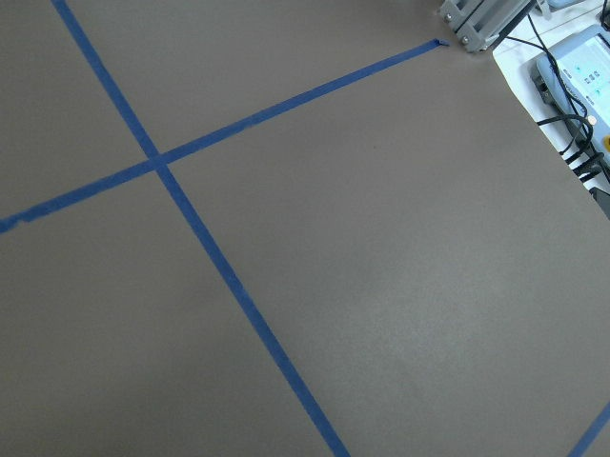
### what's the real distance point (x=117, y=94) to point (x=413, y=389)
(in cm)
33.5 centimeters

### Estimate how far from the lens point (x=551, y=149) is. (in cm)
50.1 centimeters

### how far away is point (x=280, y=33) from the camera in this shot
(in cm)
43.0 centimeters

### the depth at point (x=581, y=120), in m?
0.531 meters

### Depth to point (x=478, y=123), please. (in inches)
18.8 inches

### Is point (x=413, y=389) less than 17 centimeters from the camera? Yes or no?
no

